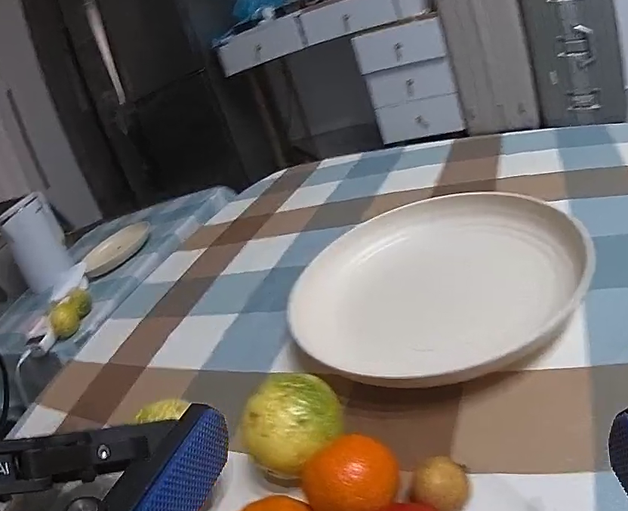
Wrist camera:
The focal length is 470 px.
The photo places the plate at (442, 290) at a depth of 301mm.
Looking through the camera, the green citrus at (292, 422) is about 198mm away.
The depth of the kettle at (35, 243) is 1027mm.
The depth of the surface at (485, 211) is 345mm.
